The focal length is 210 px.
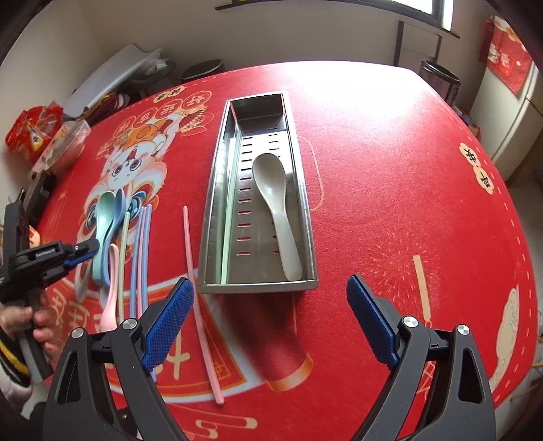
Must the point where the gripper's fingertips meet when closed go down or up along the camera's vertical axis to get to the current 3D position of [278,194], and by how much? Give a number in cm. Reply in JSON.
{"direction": "up", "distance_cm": 6.9}

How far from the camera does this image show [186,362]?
0.167 m

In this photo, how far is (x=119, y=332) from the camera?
61mm

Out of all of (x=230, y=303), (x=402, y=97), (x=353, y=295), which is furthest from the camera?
(x=402, y=97)

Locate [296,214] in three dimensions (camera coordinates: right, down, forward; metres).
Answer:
(0.031, -0.012, 0.221)

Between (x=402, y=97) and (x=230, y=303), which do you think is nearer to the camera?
(x=230, y=303)

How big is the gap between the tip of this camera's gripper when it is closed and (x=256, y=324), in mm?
74

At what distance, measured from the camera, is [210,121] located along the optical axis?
333mm

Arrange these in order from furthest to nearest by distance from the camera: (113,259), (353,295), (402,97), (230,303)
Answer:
(402,97), (113,259), (230,303), (353,295)

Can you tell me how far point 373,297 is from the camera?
8.5 centimetres

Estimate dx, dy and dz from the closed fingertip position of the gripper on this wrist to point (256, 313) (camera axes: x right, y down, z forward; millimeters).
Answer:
(-11, 45, 54)

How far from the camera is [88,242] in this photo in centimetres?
20.9

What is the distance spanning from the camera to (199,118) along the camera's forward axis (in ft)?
1.129

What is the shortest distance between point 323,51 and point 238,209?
4.012 feet

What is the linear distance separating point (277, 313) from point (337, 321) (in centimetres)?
5.6

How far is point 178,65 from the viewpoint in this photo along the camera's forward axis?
890 millimetres

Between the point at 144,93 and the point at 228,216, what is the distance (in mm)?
1109

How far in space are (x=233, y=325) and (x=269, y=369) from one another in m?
0.055

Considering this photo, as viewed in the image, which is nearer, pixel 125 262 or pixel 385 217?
pixel 385 217

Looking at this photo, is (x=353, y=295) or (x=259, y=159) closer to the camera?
(x=353, y=295)

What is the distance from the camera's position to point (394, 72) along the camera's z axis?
0.371m

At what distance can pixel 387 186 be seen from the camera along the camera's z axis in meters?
0.223

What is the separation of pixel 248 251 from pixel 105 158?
42.6cm

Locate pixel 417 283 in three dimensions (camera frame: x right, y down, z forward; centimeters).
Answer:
(15.2, 5.9, 16.8)

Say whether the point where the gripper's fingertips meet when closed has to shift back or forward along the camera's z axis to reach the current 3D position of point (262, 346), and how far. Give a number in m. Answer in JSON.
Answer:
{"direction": "forward", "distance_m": 0.039}

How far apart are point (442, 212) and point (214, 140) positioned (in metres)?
0.341

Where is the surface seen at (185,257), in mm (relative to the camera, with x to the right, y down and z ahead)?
(-91, 36, 219)
